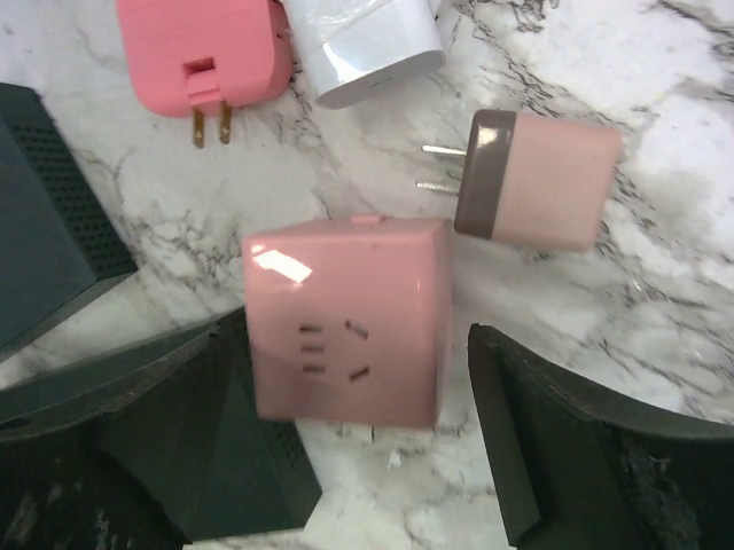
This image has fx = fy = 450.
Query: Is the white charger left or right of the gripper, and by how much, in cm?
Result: right by 0.3cm
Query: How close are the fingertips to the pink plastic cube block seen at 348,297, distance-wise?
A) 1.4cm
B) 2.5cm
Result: B)
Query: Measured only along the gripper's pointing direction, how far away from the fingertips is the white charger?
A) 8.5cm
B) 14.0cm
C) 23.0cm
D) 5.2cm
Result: D)
